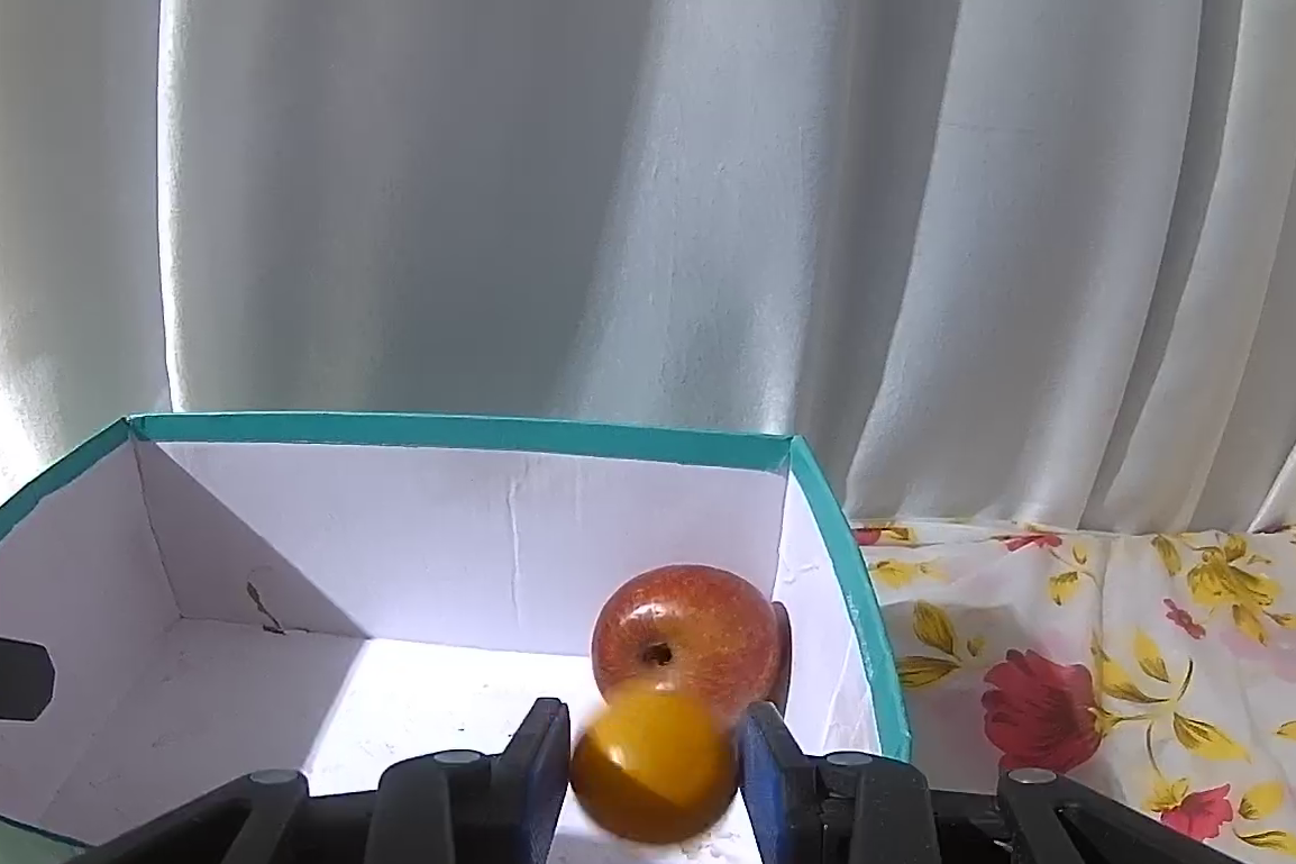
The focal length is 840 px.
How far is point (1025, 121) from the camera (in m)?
0.322
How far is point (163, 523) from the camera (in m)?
0.330
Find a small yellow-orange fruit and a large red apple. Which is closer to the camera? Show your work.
Small yellow-orange fruit: at (654, 770), depth ≈ 11.9 cm
Large red apple: at (685, 627), depth ≈ 28.4 cm
Comparison: 11.9 < 28.4
Closer to the camera: small yellow-orange fruit
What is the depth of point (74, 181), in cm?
29.8
